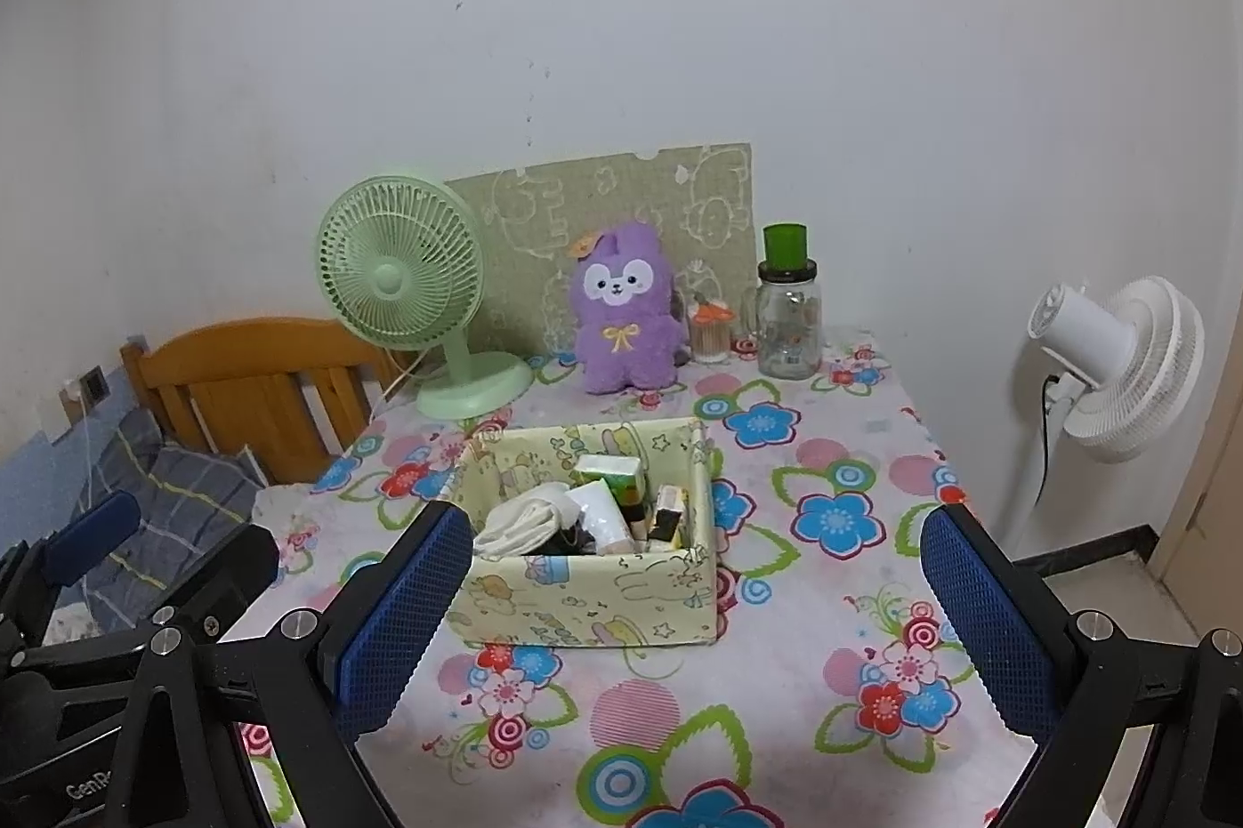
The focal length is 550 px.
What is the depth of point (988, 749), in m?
0.23
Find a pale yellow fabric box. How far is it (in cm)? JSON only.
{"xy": [633, 598], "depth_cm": 31.6}
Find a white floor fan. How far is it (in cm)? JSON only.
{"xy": [1132, 354], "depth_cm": 59.4}
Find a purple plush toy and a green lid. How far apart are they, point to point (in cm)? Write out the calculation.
Purple plush toy: pixel (627, 333), depth ≈ 67.8 cm
Green lid: pixel (786, 241), depth ≈ 62.6 cm
Difference across the image ≈ 21.8 cm
Depth difference = 67.8 - 62.6 = 5.2 cm
Distance = sqrt(difference across the image^2 + depth difference^2) = sqrt(21.8^2 + 5.2^2) = 22.4 cm
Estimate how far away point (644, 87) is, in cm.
67.7
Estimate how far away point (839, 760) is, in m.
0.25
